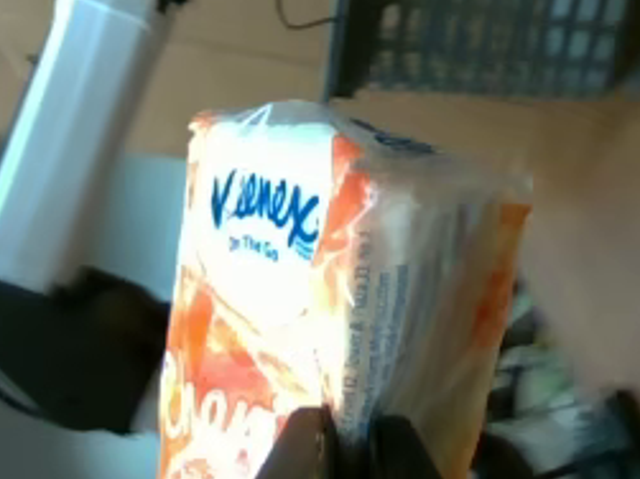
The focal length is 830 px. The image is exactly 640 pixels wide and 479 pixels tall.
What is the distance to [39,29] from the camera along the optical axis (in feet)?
3.24

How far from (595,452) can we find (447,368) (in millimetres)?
595

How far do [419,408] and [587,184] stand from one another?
762 millimetres

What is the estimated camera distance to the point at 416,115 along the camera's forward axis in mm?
1003

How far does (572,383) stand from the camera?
0.80m

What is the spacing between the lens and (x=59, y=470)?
4524mm

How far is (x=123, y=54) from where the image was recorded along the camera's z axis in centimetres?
45.7

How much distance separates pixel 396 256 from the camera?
9.3 centimetres

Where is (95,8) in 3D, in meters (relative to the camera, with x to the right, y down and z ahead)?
(-0.122, -0.126, 0.446)

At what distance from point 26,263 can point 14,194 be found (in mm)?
40

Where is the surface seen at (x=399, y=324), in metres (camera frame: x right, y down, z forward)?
(0.009, 0.009, 0.095)

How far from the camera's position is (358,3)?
627 mm

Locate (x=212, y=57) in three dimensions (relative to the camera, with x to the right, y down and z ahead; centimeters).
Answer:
(-12.6, -21.7, 97.2)

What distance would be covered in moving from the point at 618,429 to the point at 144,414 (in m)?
0.35

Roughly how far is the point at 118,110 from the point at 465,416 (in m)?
0.40

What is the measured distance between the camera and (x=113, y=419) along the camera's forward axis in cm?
49.9

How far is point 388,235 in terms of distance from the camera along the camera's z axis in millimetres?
92

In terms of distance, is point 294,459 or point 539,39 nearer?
point 294,459
